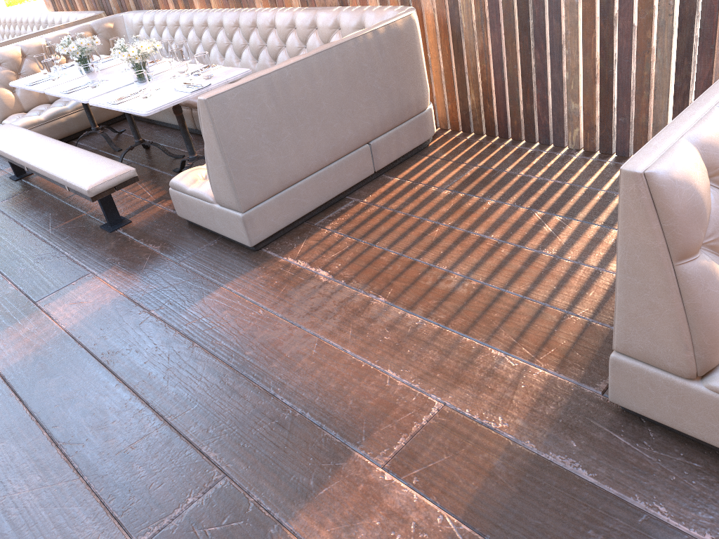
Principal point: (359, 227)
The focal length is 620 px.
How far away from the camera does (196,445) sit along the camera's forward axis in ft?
7.09

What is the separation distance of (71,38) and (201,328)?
350 centimetres

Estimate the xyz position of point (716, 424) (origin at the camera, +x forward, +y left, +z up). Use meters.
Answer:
(1.69, -0.97, -0.53)

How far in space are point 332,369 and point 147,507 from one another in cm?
78

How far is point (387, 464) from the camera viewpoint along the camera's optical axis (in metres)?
1.94

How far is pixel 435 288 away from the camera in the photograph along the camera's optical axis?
2.70 m

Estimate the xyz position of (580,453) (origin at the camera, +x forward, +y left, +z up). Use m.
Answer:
(1.85, -0.66, -0.67)

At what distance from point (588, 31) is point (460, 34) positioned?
0.83 metres

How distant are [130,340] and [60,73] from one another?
3.26 meters

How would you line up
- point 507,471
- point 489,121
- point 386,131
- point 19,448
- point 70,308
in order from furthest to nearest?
point 489,121, point 386,131, point 70,308, point 19,448, point 507,471

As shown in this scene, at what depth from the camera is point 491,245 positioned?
2.92m

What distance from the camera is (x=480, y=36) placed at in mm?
3732

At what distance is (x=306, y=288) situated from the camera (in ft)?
9.47

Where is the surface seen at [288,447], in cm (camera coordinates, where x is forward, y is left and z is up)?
(208, 24, -74)

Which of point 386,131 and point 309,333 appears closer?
point 309,333

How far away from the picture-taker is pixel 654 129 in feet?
10.7

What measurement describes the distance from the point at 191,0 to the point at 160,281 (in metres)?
3.55

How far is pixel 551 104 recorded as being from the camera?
365cm

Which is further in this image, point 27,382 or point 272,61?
point 272,61

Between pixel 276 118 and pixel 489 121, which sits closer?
pixel 276 118

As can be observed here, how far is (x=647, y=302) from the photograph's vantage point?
1.67 m

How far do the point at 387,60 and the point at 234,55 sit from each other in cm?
202

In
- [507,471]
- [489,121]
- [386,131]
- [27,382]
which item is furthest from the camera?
[489,121]
